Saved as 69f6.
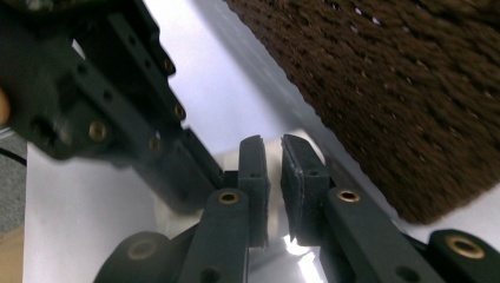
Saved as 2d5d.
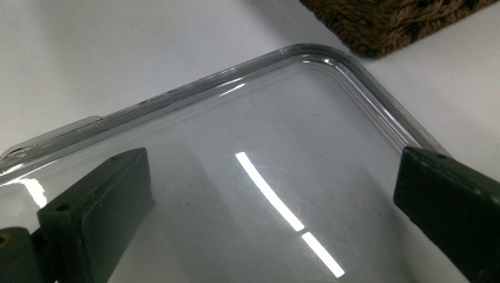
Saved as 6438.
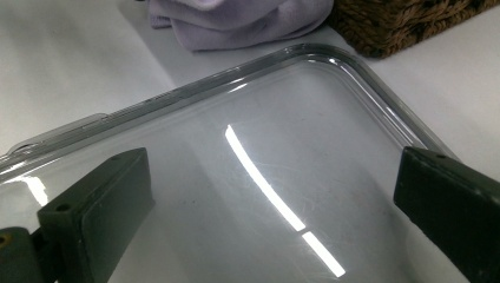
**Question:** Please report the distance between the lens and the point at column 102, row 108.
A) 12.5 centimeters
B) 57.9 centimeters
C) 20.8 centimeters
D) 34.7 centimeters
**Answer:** A) 12.5 centimeters

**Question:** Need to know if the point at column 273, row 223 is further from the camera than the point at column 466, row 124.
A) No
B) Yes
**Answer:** A) No

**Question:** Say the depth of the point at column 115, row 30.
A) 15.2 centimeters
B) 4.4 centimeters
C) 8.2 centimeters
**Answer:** A) 15.2 centimeters

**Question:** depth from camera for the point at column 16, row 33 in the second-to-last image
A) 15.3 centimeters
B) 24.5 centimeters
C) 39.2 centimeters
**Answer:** A) 15.3 centimeters

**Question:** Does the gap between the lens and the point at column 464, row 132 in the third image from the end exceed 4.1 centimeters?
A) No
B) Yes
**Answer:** B) Yes

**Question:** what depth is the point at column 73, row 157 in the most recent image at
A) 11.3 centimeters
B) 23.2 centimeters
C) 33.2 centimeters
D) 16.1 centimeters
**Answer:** A) 11.3 centimeters

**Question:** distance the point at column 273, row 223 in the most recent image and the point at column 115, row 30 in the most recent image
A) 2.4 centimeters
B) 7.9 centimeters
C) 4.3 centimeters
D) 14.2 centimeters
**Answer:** D) 14.2 centimeters

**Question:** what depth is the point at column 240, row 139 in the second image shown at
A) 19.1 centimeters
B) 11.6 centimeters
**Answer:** B) 11.6 centimeters

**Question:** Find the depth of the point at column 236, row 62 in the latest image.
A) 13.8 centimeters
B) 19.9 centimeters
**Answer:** A) 13.8 centimeters

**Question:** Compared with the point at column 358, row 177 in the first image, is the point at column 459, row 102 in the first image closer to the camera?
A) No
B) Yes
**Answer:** B) Yes

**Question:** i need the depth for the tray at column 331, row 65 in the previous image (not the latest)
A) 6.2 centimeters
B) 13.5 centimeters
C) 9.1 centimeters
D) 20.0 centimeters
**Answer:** B) 13.5 centimeters

